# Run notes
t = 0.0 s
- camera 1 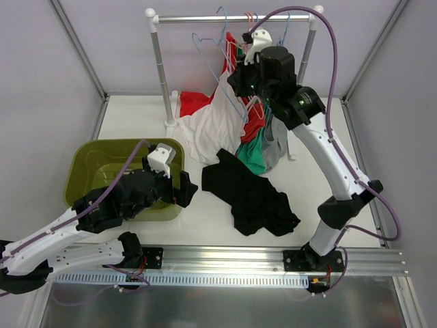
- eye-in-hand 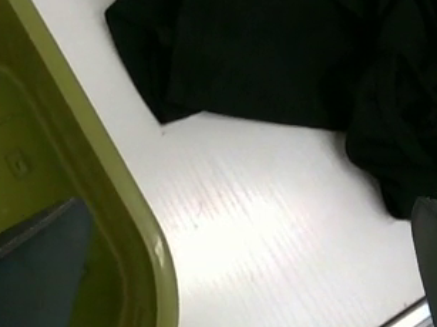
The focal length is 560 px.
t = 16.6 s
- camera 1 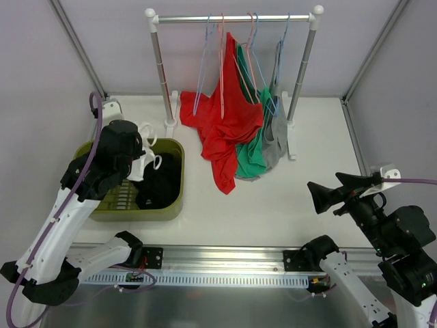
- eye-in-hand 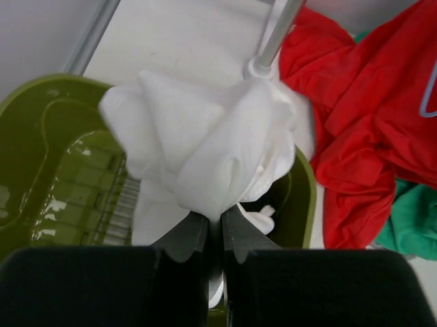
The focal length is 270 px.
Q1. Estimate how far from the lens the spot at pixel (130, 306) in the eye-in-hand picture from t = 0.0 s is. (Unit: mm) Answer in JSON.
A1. {"value_mm": 358}

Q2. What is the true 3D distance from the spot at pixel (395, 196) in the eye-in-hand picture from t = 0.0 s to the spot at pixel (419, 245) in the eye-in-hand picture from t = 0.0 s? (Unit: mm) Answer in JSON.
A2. {"value_mm": 278}

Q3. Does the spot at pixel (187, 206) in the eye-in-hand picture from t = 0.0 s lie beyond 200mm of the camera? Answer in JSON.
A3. {"value": true}

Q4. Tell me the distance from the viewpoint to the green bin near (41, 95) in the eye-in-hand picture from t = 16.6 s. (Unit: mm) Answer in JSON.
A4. {"value_mm": 327}

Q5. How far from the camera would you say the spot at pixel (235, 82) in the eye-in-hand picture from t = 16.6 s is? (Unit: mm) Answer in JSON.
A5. {"value_mm": 527}

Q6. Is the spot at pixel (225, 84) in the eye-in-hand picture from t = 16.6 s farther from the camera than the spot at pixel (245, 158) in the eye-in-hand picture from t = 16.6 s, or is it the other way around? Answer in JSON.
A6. {"value": "spot at pixel (225, 84) in the eye-in-hand picture from t = 16.6 s"}

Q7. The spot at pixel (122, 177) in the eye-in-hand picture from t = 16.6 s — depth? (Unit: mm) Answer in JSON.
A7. {"value_mm": 444}

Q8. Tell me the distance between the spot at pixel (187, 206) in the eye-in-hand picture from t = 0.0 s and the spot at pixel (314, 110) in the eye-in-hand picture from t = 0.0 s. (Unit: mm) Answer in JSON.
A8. {"value_mm": 121}

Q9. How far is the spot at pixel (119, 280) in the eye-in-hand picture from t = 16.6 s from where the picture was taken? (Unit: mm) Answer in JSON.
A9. {"value_mm": 32}

